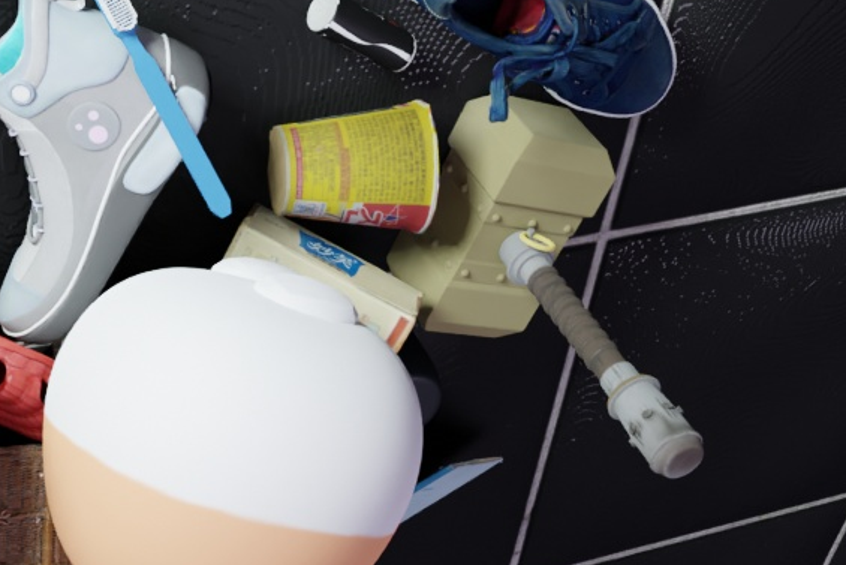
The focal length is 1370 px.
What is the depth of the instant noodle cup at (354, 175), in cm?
103.0
